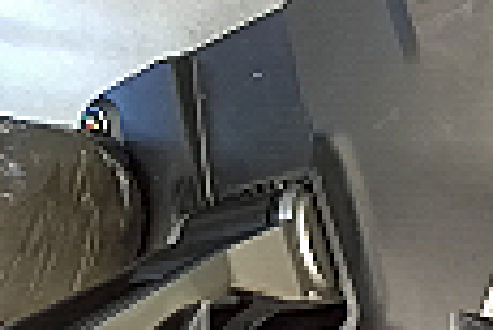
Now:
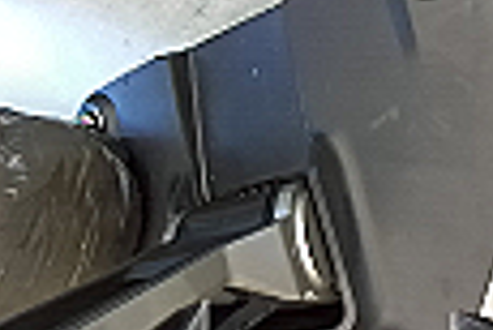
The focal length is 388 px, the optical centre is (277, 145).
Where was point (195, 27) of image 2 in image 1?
[196, 32]
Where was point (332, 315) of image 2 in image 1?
[336, 315]
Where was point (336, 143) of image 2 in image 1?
[338, 146]
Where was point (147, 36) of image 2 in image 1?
[150, 42]
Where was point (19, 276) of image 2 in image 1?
[18, 280]
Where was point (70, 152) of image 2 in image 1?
[67, 156]
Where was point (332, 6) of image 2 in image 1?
[331, 6]
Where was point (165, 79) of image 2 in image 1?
[168, 83]
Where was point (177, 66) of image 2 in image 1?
[181, 70]
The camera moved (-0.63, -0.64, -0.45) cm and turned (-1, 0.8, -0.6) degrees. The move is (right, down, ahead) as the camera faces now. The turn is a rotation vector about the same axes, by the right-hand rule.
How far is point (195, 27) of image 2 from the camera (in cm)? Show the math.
Match in image 1: (196, 32)
Lens distortion: small
Without the rotation = (196, 32) rotated by (1, -0.8, 0.6) degrees = (191, 23)
Parallax in x = 191 - 195 = -4 px, too small to triangulate
Depth by eye: about 84.0 cm
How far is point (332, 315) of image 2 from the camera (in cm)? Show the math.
Match in image 1: (336, 315)
Lens distortion: small
Without the rotation = (336, 315) rotated by (1, -0.8, 0.6) degrees = (328, 307)
Parallax in y = 307 - 315 = -8 px, too small to triangulate
Depth by eye: about 40.8 cm
